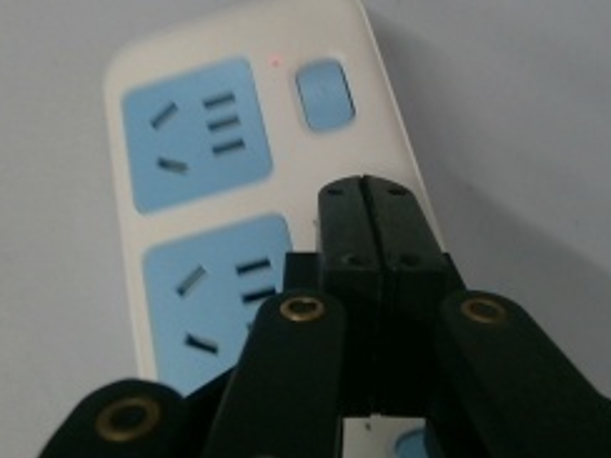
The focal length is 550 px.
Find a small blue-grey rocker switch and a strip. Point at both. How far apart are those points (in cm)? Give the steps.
Small blue-grey rocker switch: pixel (326, 96), depth ≈ 12.7 cm
Strip: pixel (251, 191), depth ≈ 12.3 cm
Gap across the image ≈ 2.8 cm
Depth gap = 12.7 − 12.3 = 0.4 cm
Total distance = √(gap across the image² + depth gap²) = √(2.8² + 0.4²) = 2.8 cm
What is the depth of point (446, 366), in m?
0.06
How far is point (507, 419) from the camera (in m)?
0.05
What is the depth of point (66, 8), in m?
0.18
